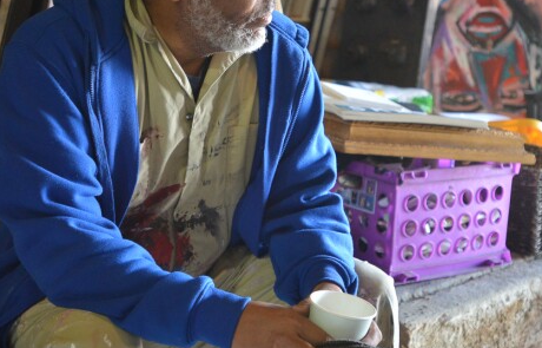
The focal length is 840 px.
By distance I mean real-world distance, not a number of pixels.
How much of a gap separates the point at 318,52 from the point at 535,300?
224 centimetres

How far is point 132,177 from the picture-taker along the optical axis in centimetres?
169

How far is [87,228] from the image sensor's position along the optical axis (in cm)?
149

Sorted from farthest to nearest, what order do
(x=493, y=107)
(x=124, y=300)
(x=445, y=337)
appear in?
1. (x=493, y=107)
2. (x=445, y=337)
3. (x=124, y=300)

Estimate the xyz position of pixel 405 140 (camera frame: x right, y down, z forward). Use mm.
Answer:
(380, -93, 2361)

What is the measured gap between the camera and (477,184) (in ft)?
8.36

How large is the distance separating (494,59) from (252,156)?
107 inches

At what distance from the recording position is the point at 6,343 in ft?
5.27

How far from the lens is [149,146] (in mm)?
1759

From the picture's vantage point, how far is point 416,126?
241cm

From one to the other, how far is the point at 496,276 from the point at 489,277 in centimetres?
3

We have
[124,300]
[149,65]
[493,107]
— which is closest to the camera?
[124,300]

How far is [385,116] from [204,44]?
78 centimetres

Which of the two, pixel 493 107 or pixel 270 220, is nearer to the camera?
pixel 270 220

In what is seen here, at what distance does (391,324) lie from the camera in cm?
179

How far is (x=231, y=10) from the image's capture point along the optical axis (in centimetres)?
172

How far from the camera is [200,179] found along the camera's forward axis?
72.5 inches

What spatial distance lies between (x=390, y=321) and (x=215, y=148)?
20.7 inches

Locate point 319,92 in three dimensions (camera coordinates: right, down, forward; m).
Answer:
(0.11, -0.19, 1.95)

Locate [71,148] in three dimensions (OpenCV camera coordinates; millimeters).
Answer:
(-361, -47, 1516)

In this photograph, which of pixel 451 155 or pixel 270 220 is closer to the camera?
pixel 270 220

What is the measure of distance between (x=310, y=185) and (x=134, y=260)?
534 millimetres
